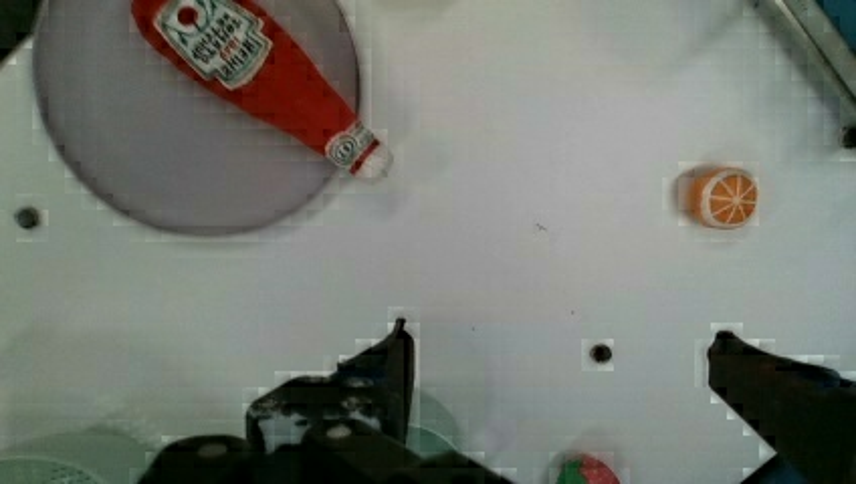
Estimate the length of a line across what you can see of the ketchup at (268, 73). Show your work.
Actual span ≈ 5.4 cm
Opposite edges: (243, 110), (292, 41)
Span in pixels = sqrt((292 - 243)^2 + (110 - 41)^2) = 85 px
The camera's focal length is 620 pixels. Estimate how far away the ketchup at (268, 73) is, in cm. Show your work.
Depth = focal length * actual span / span in pixels = 620 * 5.4 / 85 = 39.4 cm
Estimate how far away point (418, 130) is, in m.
0.460
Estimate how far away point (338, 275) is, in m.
0.475
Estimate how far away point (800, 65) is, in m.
0.469
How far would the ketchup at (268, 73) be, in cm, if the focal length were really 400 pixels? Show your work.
Depth = focal length * actual span / span in pixels = 400 * 5.4 / 85 = 25.4 cm
